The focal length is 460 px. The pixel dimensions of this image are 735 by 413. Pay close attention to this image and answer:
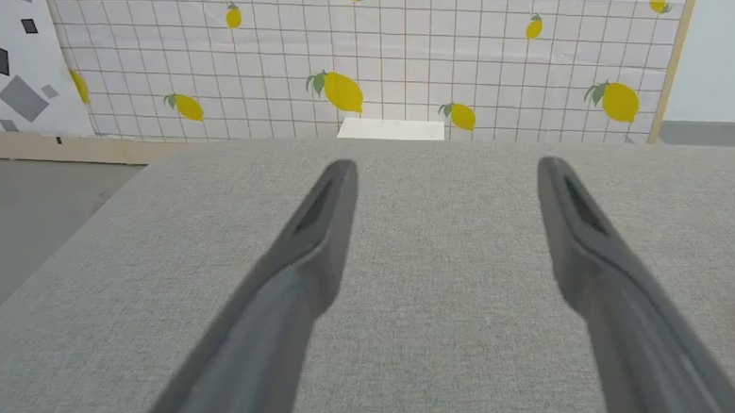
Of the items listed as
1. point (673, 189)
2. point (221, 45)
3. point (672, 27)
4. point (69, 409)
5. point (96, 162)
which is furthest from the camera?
point (96, 162)

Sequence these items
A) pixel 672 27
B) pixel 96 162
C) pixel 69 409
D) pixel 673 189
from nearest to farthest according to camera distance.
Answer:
pixel 69 409, pixel 673 189, pixel 672 27, pixel 96 162

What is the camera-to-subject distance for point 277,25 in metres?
0.863

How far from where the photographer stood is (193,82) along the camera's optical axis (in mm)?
957

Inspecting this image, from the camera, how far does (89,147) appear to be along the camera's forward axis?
3.565 feet

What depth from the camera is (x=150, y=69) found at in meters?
0.954

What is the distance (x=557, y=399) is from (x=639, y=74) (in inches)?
31.21

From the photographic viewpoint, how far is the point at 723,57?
927 millimetres

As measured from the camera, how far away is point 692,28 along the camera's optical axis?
0.899 meters

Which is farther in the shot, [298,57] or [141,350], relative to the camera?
[298,57]

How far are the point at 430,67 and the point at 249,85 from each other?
14.30 inches

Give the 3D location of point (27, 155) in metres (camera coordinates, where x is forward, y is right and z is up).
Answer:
(1.121, -0.758, 0.120)

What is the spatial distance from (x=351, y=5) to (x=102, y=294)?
0.661m

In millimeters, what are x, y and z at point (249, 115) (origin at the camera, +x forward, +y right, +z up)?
(986, -243, 191)

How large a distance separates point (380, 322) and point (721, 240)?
0.831ft

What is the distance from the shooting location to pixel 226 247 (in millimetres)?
354

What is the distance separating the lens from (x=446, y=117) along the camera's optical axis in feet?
3.042

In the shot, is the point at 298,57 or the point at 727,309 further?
the point at 298,57

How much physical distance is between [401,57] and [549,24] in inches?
11.11

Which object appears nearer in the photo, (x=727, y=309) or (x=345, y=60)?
(x=727, y=309)

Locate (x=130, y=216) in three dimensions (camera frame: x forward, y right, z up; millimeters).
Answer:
(404, -189, -6)

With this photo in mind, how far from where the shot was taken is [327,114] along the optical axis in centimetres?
95.9

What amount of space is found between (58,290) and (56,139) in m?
0.911
